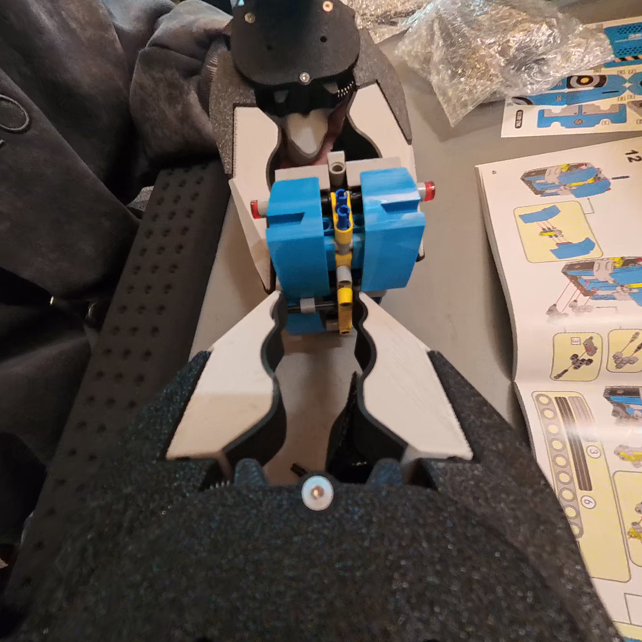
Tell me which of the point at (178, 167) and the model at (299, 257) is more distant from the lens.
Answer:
The point at (178, 167).
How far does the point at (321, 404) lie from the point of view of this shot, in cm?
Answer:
Around 20.3 cm.
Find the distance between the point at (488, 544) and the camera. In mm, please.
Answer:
Around 45 mm.
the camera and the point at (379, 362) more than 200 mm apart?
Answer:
No.
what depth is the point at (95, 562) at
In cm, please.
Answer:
Around 4.6 cm.
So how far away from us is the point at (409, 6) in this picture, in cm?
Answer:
Around 29.3 cm.
